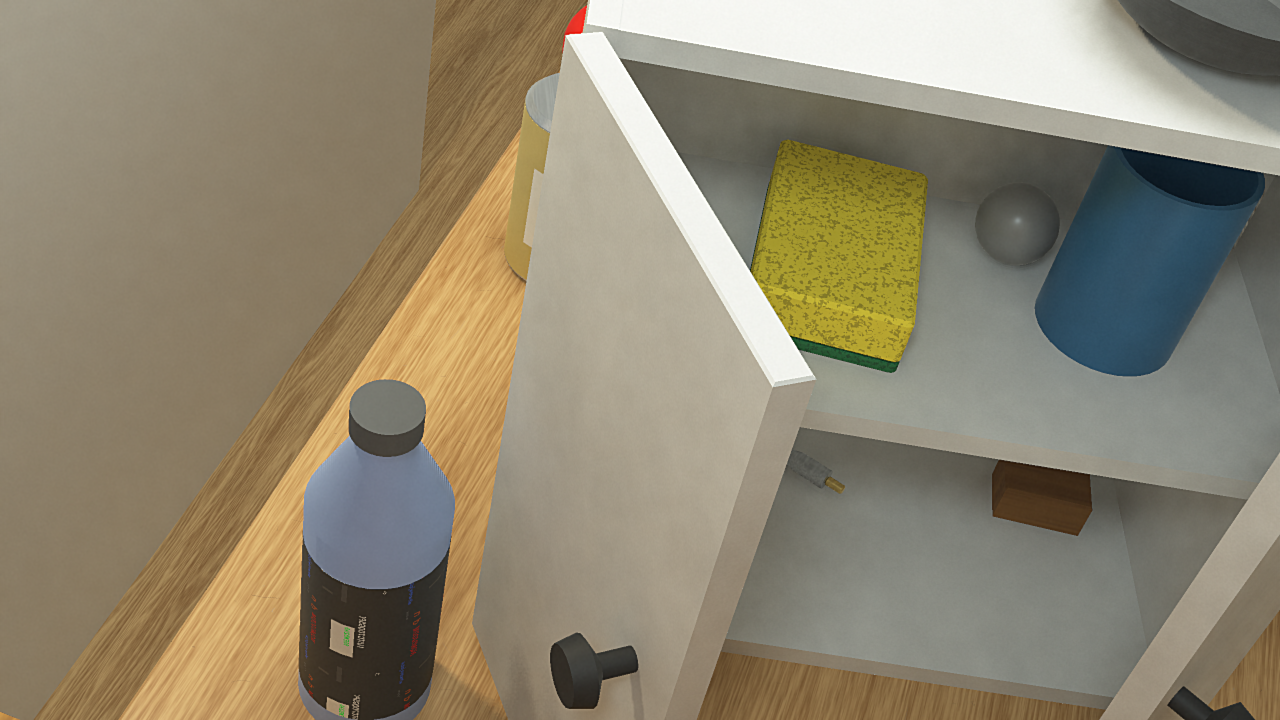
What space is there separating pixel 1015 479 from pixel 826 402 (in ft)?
0.768

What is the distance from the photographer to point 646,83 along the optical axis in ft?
2.529

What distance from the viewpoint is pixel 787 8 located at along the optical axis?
1.926 feet

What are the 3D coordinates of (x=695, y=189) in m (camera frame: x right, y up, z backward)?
(0.017, 0.054, -0.502)

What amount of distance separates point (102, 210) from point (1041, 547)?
2.719ft

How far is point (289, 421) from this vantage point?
1.860m

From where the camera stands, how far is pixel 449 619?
0.797 m

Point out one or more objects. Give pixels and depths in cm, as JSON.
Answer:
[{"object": "plug", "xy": [813, 471], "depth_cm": 88.0}, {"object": "block", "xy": [1041, 496], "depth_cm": 87.6}]

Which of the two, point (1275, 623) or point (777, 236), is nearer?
point (777, 236)

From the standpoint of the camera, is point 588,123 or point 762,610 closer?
point 588,123

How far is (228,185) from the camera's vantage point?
5.101 ft

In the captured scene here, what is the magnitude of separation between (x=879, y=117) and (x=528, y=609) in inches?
11.46

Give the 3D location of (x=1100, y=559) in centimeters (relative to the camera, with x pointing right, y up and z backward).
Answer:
(25.5, -11.0, -88.4)

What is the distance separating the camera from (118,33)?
124.5 centimetres

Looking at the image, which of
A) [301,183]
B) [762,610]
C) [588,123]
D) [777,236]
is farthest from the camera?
[301,183]

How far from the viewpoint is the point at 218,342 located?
5.479 ft

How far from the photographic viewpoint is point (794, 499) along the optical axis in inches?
34.54

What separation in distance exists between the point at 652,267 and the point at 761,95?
0.924 feet
